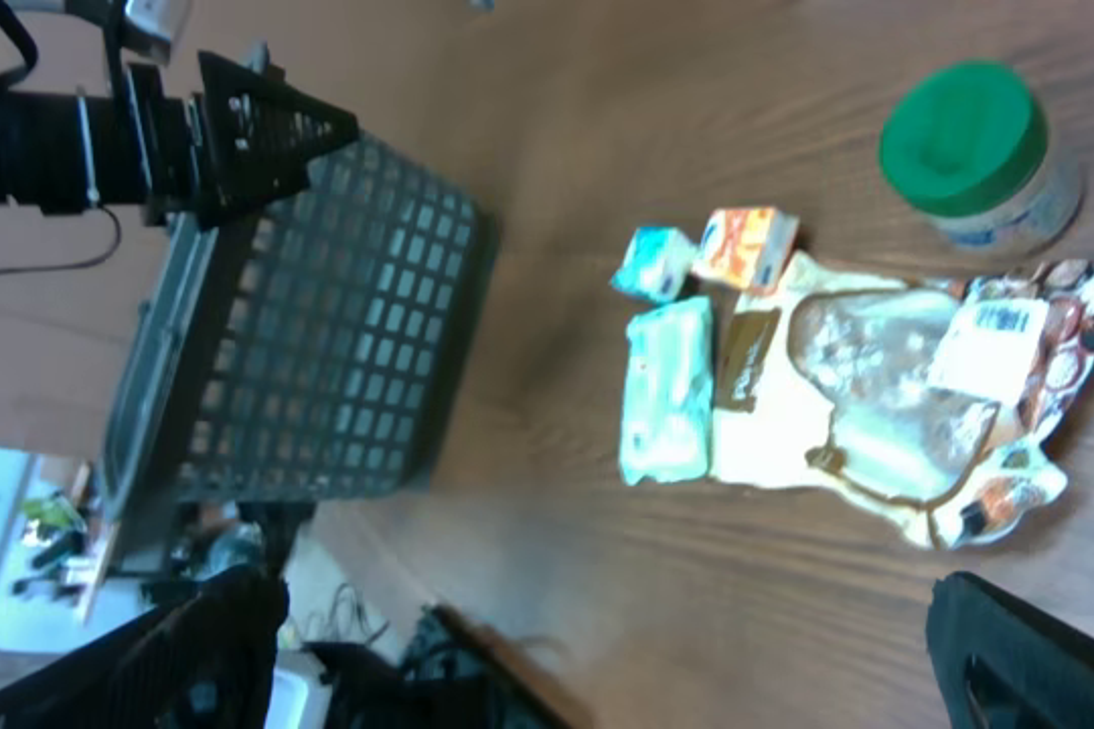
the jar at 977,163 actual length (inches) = 3.9
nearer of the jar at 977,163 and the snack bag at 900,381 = jar
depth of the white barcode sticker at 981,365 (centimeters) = 30.5
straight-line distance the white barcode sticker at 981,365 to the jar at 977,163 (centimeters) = 9.2
